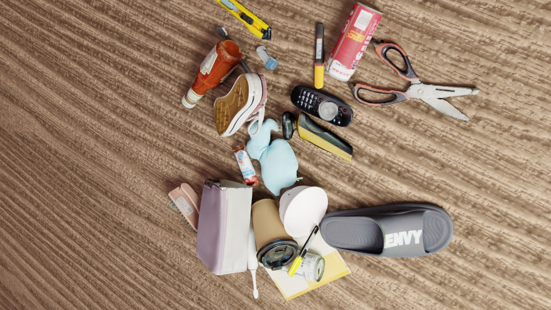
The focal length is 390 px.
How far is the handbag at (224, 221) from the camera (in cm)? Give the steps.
Edges: (226, 179), (220, 275)
True size across the line of sight ≈ 22.4 cm
Size in pixels = √((226 - 220)² + (275 - 179)²) = 96 px
Depth = focal length · true size / size in pixels = 390 · 22.4 / 96 = 91.0 cm
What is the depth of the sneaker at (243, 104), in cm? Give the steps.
Edges: (265, 77), (215, 127)
True size across the line of sight ≈ 14.6 cm
Size in pixels = √((265 - 215)² + (127 - 77)²) = 71 px
Depth = focal length · true size / size in pixels = 390 · 14.6 / 71 = 80.2 cm
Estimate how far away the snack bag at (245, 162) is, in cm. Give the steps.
Edges: (238, 144), (253, 186)
True size across the line of sight ≈ 10.3 cm
Size in pixels = √((253 - 238)² + (186 - 144)²) = 45 px
Depth = focal length · true size / size in pixels = 390 · 10.3 / 45 = 89.3 cm
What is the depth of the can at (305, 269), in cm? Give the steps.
Edges: (283, 266), (321, 277)
True size across the line of sight ≈ 9.2 cm
Size in pixels = √((321 - 283)² + (277 - 266)²) = 40 px
Depth = focal length · true size / size in pixels = 390 · 9.2 / 40 = 89.7 cm
